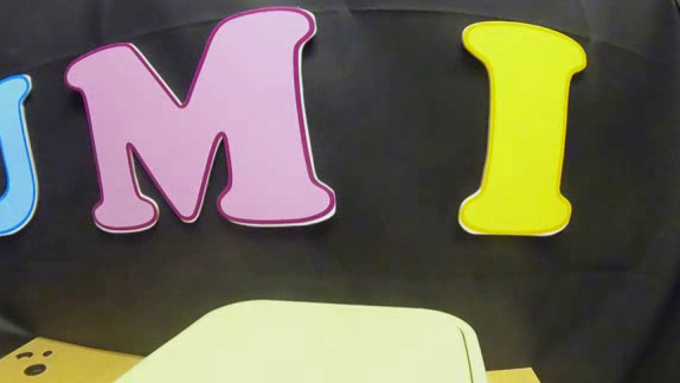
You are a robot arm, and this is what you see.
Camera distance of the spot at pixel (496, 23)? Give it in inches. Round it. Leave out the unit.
15
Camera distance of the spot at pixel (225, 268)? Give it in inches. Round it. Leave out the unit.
19
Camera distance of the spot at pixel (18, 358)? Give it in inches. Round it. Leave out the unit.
22
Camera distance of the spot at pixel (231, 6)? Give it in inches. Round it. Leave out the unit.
16
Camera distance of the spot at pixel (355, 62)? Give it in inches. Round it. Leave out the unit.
16
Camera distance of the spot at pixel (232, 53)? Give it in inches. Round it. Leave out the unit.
16
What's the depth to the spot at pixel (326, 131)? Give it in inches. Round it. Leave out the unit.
17
